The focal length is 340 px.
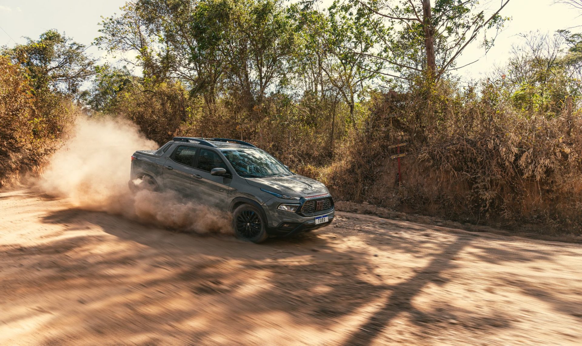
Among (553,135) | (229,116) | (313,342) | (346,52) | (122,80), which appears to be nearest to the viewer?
(313,342)

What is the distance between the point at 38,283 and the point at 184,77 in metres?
21.7

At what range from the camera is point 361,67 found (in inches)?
629

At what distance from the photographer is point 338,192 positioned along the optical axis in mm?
13758

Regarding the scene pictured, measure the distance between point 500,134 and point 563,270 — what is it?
673 cm

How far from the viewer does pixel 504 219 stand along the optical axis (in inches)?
415

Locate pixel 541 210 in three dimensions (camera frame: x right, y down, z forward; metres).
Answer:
(7.64, 1.16, 10.27)

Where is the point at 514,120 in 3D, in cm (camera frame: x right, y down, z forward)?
(718, -171, 1084)

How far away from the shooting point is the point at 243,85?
20484mm

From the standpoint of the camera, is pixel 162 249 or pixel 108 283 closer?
pixel 108 283

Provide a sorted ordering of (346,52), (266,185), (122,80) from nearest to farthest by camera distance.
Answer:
(266,185)
(346,52)
(122,80)

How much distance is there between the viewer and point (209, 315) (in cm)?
340

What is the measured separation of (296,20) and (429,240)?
14.0 metres

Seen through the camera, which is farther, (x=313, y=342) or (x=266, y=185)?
(x=266, y=185)

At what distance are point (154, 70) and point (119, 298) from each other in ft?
74.3

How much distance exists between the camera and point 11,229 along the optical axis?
6.46m

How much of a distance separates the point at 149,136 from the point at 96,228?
20.7 meters

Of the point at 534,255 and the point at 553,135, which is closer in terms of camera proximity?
the point at 534,255

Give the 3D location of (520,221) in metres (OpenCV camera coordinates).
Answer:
(7.07, 1.49, 10.38)

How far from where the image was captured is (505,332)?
126 inches

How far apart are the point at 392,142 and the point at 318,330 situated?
1115cm

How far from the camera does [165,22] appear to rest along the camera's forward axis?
2416cm

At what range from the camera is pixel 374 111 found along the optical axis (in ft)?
45.1
